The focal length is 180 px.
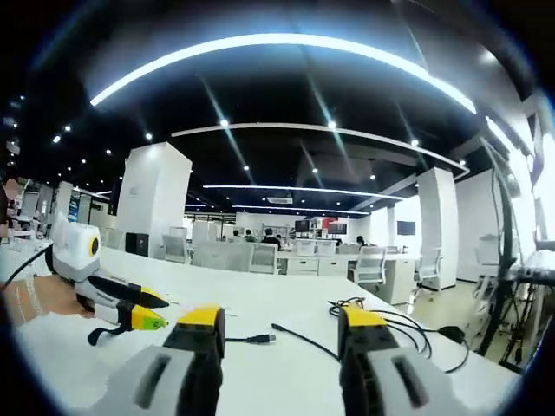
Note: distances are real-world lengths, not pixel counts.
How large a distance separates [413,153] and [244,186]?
4222 mm

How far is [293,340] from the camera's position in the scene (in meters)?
0.30

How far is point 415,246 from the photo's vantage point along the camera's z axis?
3.73 m

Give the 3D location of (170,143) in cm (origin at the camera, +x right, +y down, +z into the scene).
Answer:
(-214.3, -151.1, 287.7)

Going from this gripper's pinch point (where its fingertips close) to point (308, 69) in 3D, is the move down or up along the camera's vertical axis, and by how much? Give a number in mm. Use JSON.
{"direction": "up", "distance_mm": 1869}

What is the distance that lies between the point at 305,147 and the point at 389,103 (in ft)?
6.07

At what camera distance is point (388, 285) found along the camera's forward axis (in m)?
2.23

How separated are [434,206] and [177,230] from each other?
476.5cm

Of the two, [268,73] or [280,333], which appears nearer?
[280,333]

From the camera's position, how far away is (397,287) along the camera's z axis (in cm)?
212.7

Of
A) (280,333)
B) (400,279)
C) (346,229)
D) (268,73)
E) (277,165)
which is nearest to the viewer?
(280,333)

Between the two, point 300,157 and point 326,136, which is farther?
point 300,157

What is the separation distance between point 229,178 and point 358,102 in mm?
3755

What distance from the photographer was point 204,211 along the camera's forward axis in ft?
16.18

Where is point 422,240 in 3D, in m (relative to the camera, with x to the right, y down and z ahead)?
(3.165, 0.444, 3.126)

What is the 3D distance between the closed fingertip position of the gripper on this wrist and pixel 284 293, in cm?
54.9

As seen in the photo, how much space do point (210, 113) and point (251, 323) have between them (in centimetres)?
305.1

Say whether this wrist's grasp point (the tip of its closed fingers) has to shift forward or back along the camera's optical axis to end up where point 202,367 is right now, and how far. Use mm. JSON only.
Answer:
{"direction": "back", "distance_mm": 78}

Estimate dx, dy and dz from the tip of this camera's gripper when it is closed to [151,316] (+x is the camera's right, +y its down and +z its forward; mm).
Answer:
(-167, 61, 30)

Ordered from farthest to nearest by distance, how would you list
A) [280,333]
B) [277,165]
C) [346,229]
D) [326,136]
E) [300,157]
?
[346,229]
[277,165]
[300,157]
[326,136]
[280,333]

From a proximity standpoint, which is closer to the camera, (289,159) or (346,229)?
(289,159)

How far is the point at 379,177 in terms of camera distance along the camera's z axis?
13.699ft

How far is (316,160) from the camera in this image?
3.77 m

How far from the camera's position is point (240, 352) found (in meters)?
0.24

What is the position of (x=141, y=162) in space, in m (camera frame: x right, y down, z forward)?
(-2.541, -1.069, 2.527)

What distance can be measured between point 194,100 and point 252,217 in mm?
3378

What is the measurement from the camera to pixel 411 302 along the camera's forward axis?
206.6cm
